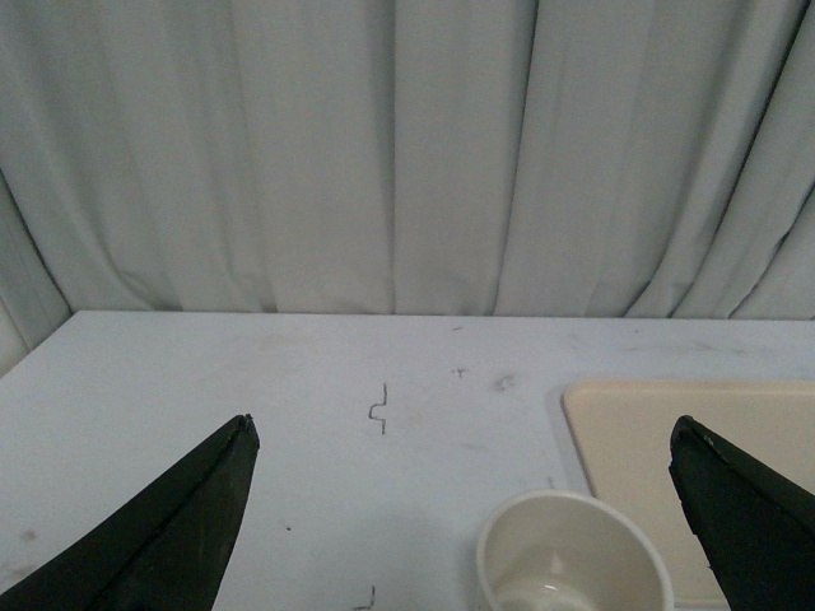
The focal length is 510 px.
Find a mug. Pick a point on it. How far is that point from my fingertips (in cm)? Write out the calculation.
Where the fingertips would meet: pixel (451, 420), depth ≈ 10.2 cm
Mug: pixel (573, 560), depth ≈ 31.8 cm
Ahead = object depth - fingertip depth = 31.8 - 10.2 = 21.6 cm
Right of the fingertips ≈ 9.6 cm
Down from the fingertips ≈ 13.5 cm
Distance = √(ahead² + right² + down²) = √(21.6² + 9.6² + 13.5²) = 27.2 cm
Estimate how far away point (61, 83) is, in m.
0.470
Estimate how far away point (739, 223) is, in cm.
51.3
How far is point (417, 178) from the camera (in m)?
0.500
